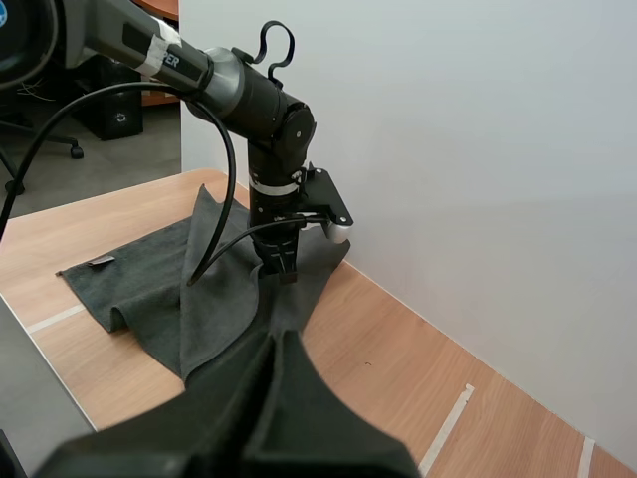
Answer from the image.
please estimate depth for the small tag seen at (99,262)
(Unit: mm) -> 552 millimeters
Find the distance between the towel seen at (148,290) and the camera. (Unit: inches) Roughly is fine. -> 21 inches
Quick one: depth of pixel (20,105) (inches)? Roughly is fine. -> 84 inches
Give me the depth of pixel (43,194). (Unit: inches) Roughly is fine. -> 65 inches
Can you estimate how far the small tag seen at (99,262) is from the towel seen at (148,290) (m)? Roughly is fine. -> 0.09 meters
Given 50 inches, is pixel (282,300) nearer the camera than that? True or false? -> true
